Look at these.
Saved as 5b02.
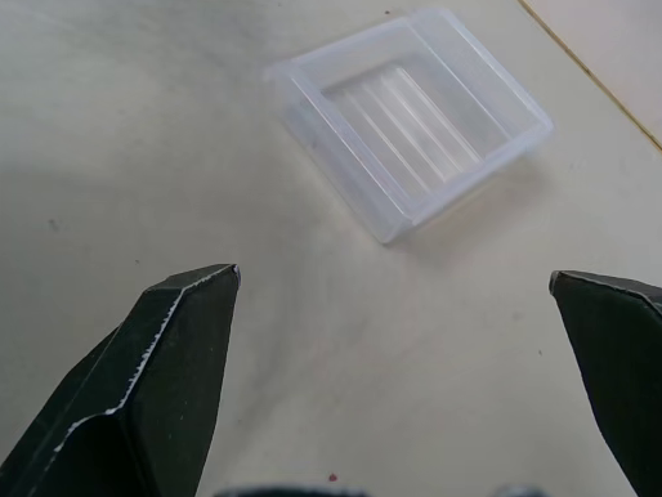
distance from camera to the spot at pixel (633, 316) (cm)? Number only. 7.5
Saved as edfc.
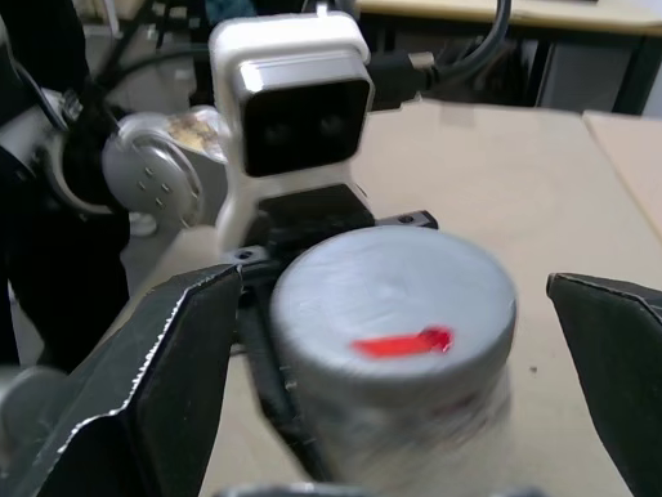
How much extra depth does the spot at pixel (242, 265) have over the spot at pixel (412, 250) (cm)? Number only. 4.7
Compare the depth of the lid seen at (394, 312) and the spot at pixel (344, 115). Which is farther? spot at pixel (344, 115)
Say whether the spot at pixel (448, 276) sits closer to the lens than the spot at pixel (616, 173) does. yes
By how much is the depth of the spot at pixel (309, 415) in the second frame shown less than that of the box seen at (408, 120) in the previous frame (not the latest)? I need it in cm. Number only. 16.2
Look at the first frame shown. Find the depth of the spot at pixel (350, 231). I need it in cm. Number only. 23.5
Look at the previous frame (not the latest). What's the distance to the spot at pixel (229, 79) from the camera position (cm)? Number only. 25.4
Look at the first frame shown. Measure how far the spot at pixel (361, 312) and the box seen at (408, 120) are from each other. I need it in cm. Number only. 11.2
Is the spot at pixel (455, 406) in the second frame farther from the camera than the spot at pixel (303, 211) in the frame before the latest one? no
